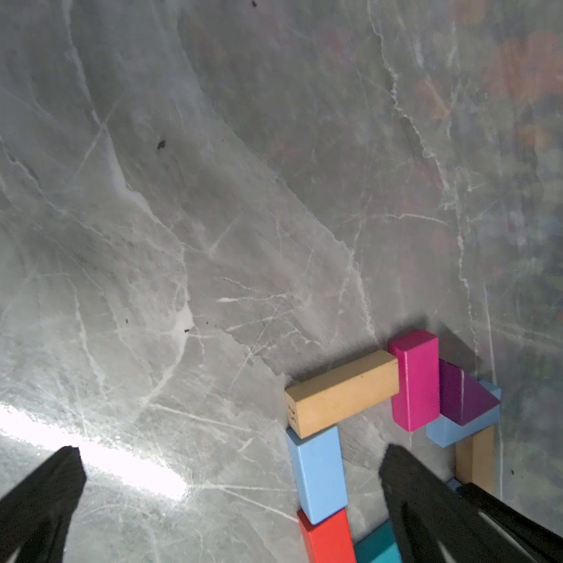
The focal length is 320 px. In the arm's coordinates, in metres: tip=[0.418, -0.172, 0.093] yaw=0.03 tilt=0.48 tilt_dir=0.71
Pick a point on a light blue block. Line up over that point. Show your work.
Light blue block: at (316, 456)
Spot straight below the gripper: (185, 360)
Gap right in the image ≈ 0.075 m
Gap up in the image ≈ -0.064 m
Image right, in the arm's axes = (cos(yaw), sin(yaw)) = (cos(0.03), sin(0.03)) = (1.000, 0.030)
Image up, in the arm's axes = (-sin(yaw), cos(yaw)) = (-0.030, 1.000)
Move = gap right · image right + gap up · image up = 0.075 · (1.000, 0.030) + (-0.064) · (-0.030, 1.000) = (0.077, -0.062) m
New position = tip + move = (0.418, -0.172) + (0.077, -0.062) = (0.495, -0.234) m
Distance to move = √(0.077² + (-0.062)²) = 0.099 m
Already lined up (within 0.02 m)? 0.099 ≥ 0.02, so no
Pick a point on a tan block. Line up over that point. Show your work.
Tan block: at (338, 393)
Spot straight below the gripper: (185, 360)
Gap right in the image ≈ 0.088 m
Gap up in the image ≈ -0.028 m
Image right, in the arm's axes = (cos(yaw), sin(yaw)) = (cos(0.03), sin(0.03)) = (1.000, 0.030)
Image up, in the arm's axes = (-sin(yaw), cos(yaw)) = (-0.030, 1.000)
Move = gap right · image right + gap up · image up = 0.088 · (1.000, 0.030) + (-0.028) · (-0.030, 1.000) = (0.089, -0.025) m
New position = tip + move = (0.418, -0.172) + (0.089, -0.025) = (0.507, -0.197) m
Distance to move = √(0.089² + (-0.025)²) = 0.092 m
Already lined up (within 0.02 m)? 0.092 ≥ 0.02, so no
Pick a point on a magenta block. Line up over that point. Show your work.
Magenta block: at (416, 348)
Spot straight below the gripper: (185, 360)
Gap right in the image ≈ 0.148 m
Gap up in the image ≈ -0.009 m (measured in the arm's xy plane; from this camera angle, the point appears above the landing spot)
Image right, in the arm's axes = (cos(yaw), sin(yaw)) = (cos(0.03), sin(0.03)) = (1.000, 0.030)
Image up, in the arm's axes = (-sin(yaw), cos(yaw)) = (-0.030, 1.000)
Move = gap right · image right + gap up · image up = 0.148 · (1.000, 0.030) + (-0.009) · (-0.030, 1.000) = (0.148, -0.005) m
New position = tip + move = (0.418, -0.172) + (0.148, -0.005) = (0.566, -0.177) m
Distance to move = √(0.148² + (-0.005)²) = 0.148 m
Already lined up (within 0.02 m)? 0.148 ≥ 0.02, so no
